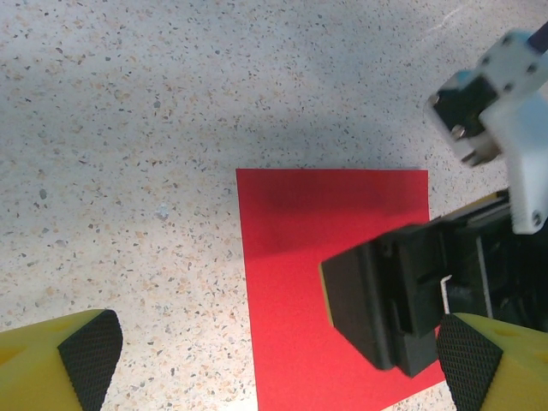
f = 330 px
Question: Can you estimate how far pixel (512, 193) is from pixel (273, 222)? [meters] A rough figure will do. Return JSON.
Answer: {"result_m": 0.14}

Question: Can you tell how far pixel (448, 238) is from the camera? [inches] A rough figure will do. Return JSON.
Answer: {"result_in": 5}

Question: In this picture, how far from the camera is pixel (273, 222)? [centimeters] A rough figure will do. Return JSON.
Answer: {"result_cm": 24}

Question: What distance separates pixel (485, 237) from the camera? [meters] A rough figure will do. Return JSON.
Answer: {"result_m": 0.13}

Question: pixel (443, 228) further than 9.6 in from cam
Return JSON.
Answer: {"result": false}

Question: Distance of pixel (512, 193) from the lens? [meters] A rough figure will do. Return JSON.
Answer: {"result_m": 0.14}

